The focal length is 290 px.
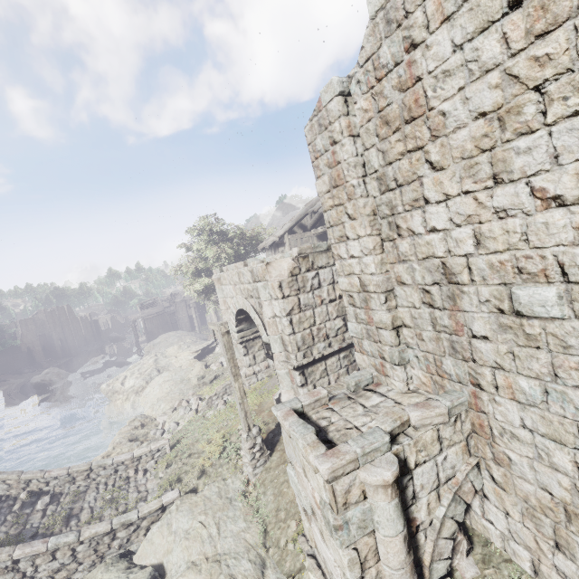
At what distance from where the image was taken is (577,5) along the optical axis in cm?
258

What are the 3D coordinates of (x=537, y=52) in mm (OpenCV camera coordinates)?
(2478, -2361, 2889)

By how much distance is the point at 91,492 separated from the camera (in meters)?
10.8

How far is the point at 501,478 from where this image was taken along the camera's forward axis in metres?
4.51

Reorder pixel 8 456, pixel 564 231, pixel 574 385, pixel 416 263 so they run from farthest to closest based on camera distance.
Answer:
pixel 8 456 → pixel 416 263 → pixel 574 385 → pixel 564 231

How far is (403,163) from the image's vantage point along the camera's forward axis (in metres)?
4.60

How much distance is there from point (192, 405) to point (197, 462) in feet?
16.5

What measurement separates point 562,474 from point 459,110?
4.83 metres

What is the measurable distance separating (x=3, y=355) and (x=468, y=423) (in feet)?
268

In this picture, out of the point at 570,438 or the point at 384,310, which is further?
the point at 384,310

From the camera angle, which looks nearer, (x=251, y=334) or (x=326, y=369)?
(x=326, y=369)

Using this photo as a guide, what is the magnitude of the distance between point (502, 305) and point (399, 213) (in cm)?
209

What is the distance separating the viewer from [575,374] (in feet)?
10.9

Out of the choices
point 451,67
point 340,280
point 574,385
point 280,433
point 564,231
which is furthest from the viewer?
point 280,433

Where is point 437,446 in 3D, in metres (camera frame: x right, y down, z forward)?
(2.30, 2.44, 4.50)

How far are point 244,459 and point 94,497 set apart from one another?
6257 millimetres

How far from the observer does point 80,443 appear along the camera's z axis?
2100 centimetres

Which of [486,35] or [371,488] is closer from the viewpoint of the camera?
[486,35]

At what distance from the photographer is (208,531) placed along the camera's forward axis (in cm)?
774

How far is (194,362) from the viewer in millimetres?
23734

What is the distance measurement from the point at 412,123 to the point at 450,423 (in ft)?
15.2

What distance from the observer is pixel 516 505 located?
14.4ft

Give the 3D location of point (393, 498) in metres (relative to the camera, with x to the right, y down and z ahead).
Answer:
(1.39, 2.82, 3.90)
